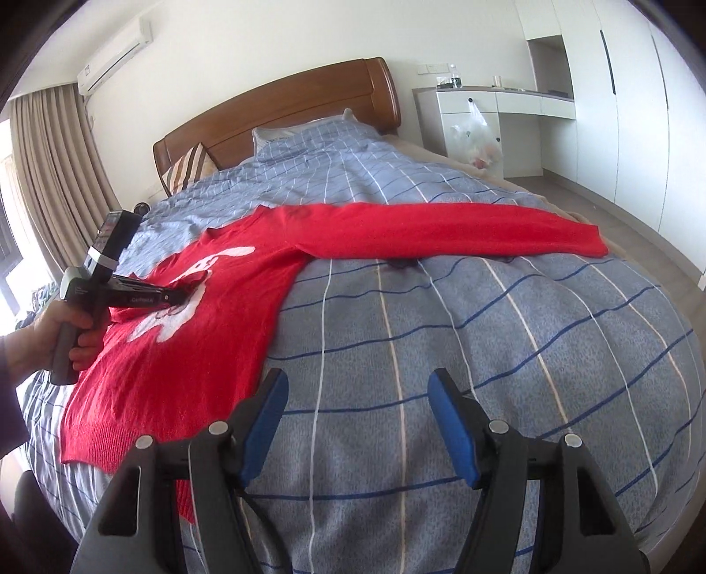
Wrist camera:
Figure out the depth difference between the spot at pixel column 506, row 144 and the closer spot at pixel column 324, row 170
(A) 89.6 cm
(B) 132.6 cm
(A) 89.6 cm

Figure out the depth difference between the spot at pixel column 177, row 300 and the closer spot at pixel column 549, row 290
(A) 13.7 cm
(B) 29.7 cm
(A) 13.7 cm

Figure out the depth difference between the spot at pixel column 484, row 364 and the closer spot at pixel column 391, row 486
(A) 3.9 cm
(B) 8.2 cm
(A) 3.9 cm

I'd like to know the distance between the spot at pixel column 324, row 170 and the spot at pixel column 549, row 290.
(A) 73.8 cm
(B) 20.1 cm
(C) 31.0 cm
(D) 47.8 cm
(A) 73.8 cm

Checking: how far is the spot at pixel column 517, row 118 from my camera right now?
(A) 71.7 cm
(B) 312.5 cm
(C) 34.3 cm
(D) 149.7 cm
(D) 149.7 cm

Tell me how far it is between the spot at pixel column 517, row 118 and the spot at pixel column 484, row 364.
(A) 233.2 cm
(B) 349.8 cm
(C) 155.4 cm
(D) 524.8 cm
(A) 233.2 cm

